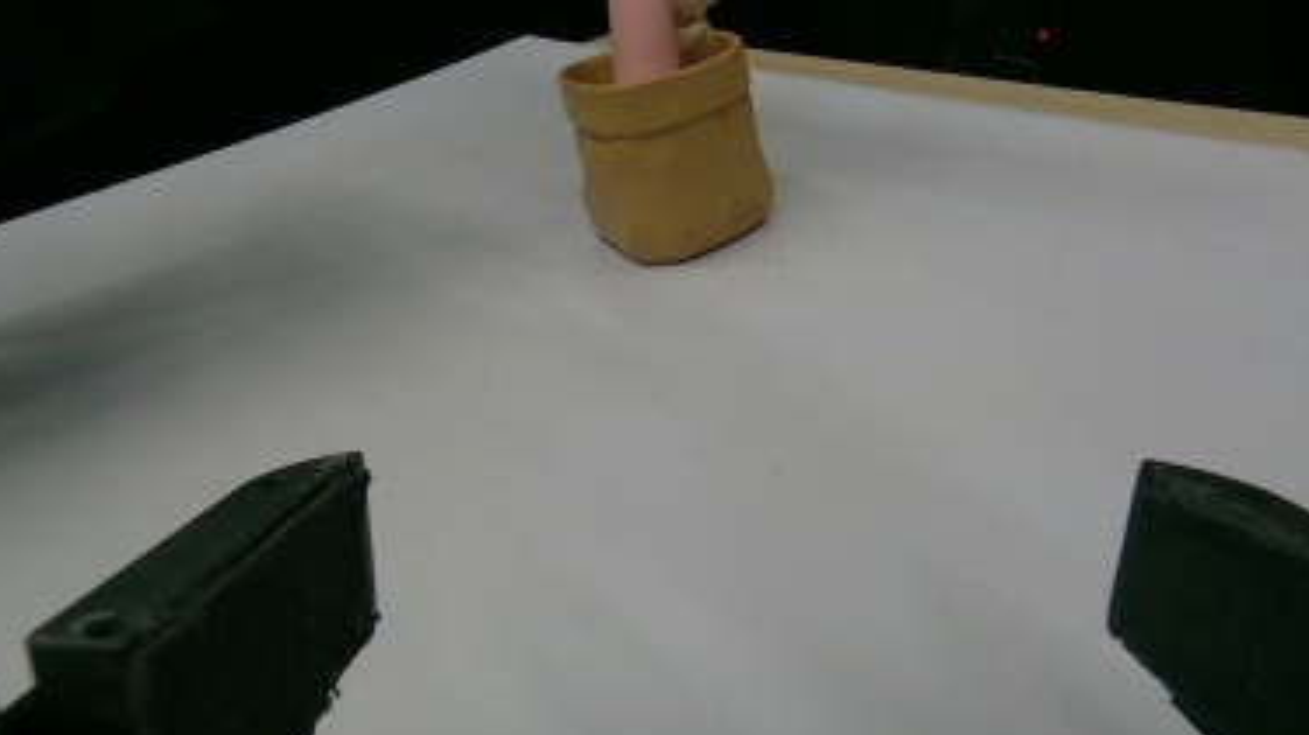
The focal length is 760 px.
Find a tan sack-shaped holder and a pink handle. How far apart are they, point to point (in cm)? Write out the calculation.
Tan sack-shaped holder: at (677, 183), depth ≈ 30.9 cm
Pink handle: at (645, 61), depth ≈ 31.7 cm
Offset across the image ≈ 5.6 cm
Depth offset = 31.7 − 30.9 = 0.8 cm
Straight-line distance = √(offset across the image² + depth offset²) = √(5.6² + 0.8²) = 5.7 cm
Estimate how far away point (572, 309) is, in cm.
31.6
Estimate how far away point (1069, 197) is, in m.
0.316
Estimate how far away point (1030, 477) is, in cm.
20.7
